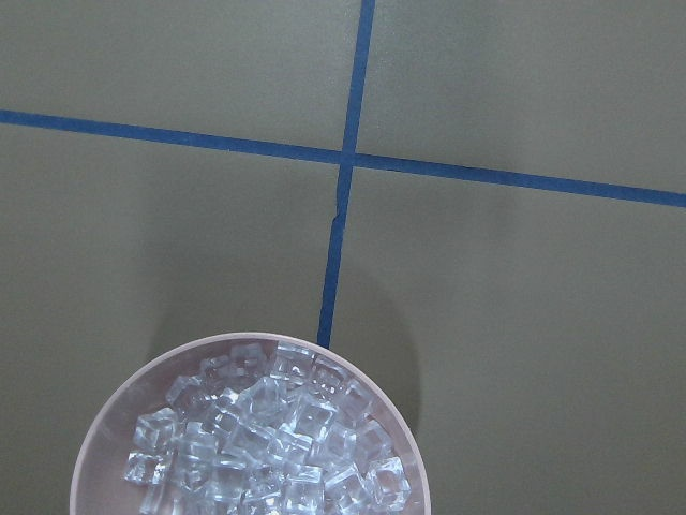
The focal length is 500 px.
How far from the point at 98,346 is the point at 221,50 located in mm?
242

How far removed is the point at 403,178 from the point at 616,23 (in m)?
0.200

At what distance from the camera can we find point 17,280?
37.6 centimetres

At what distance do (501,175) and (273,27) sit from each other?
206 mm

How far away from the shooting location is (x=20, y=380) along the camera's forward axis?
37.5cm

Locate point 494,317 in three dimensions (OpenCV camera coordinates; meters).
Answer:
(0.113, 0.046, 0.372)

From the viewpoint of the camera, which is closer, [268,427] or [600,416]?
[268,427]

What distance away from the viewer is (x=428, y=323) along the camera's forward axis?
1.221 feet

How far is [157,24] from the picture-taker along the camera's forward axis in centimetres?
37.8

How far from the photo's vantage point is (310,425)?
310 mm

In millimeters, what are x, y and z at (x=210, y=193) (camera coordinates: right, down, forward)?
(-101, -47, 375)

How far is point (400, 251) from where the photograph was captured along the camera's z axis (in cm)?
37.3

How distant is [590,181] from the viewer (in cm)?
37.2

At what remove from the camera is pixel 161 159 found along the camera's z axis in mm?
376

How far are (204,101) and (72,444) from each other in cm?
27.8

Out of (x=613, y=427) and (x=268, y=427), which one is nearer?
(x=268, y=427)

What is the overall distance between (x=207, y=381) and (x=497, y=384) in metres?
0.210

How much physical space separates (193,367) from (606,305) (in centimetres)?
30.0

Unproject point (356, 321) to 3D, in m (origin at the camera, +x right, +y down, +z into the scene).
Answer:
(0.009, 0.049, 0.373)

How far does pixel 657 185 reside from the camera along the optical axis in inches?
14.62

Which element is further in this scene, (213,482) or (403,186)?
(403,186)
